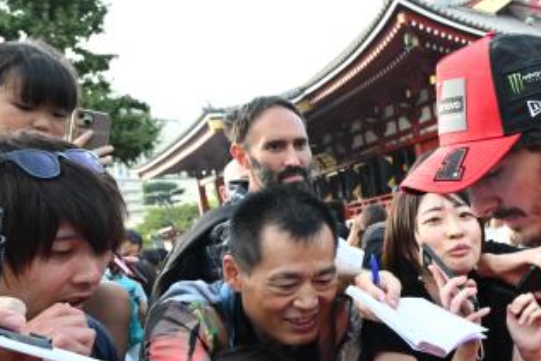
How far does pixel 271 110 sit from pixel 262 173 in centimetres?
28

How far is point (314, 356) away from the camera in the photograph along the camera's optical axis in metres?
1.89

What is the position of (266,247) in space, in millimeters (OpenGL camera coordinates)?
(-6, -185, -1748)

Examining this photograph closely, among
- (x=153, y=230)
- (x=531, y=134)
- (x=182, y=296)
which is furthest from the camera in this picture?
(x=153, y=230)

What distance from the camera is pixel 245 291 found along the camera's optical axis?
1.79 meters

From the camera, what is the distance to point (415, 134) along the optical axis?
43.1 ft

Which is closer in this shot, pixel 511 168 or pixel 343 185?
pixel 511 168

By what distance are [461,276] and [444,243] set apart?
200 millimetres

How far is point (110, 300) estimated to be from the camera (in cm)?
215

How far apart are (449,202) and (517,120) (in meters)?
1.19

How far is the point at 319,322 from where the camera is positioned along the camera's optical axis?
1.87m

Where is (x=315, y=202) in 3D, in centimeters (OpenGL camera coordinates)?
(14, -7, -188)

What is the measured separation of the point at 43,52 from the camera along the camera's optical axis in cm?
255

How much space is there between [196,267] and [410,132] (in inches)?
449

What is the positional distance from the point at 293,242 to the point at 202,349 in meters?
0.37

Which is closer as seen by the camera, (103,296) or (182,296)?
(182,296)

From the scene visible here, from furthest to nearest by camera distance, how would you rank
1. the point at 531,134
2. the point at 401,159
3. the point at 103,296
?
the point at 401,159, the point at 103,296, the point at 531,134

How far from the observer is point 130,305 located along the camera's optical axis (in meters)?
2.23

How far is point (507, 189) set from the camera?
1303mm

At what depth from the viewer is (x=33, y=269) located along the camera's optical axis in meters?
1.33

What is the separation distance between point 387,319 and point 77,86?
1.60m

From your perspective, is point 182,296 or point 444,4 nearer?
point 182,296

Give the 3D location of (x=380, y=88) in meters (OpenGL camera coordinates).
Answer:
(2.34, 1.92, -13.08)
